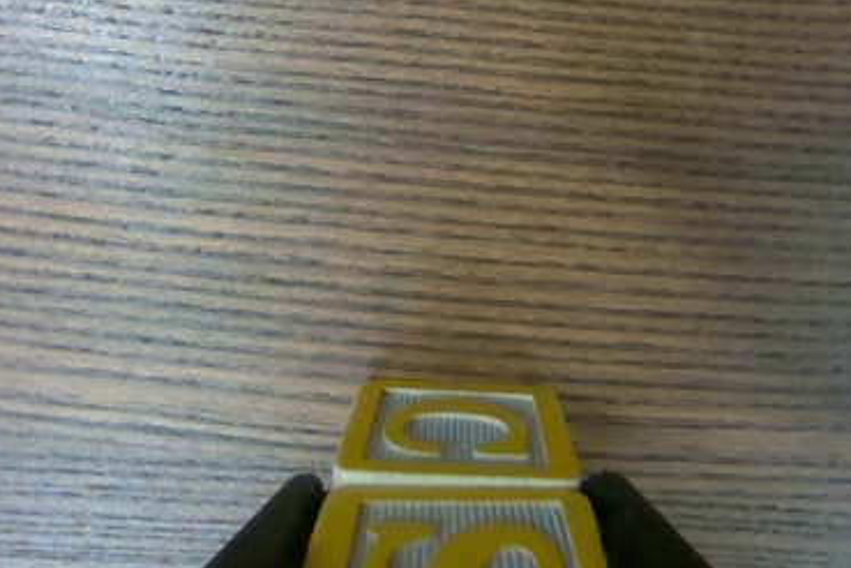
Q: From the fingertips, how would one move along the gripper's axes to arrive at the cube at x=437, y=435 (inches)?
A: 0.1in left / 0.3in up / 0.2in forward.
